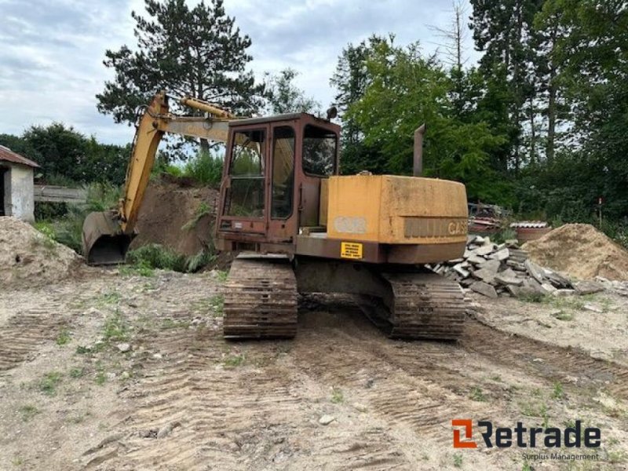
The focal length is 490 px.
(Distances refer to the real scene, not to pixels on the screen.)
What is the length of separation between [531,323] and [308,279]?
312 centimetres

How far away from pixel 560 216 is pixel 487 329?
12296 millimetres

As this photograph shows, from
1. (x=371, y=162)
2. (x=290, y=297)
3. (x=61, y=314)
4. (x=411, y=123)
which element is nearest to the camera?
(x=290, y=297)

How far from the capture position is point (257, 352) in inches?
187

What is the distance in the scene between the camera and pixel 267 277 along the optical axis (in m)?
5.04

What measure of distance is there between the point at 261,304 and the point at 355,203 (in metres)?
1.36

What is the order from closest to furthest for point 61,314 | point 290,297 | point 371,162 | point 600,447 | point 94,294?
point 600,447 → point 290,297 → point 61,314 → point 94,294 → point 371,162

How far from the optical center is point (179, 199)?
13.4m

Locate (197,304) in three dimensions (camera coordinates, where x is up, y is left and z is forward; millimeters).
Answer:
(-954, 1619, 6832)

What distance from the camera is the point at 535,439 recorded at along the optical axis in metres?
3.08

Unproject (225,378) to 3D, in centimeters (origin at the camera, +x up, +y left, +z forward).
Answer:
(-118, 73, 405)

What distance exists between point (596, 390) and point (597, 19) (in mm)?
16781

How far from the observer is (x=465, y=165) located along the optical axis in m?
16.9

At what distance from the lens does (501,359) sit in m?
4.93

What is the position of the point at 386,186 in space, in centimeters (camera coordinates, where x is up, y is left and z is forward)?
(46, -68, 461)

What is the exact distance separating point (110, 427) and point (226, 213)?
306 centimetres

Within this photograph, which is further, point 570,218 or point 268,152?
point 570,218

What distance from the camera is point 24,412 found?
3408 millimetres

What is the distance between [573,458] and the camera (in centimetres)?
287

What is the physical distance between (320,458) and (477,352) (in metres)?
2.87

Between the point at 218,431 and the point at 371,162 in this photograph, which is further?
the point at 371,162

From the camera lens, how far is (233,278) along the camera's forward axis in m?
5.03

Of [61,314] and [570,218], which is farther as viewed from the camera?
[570,218]
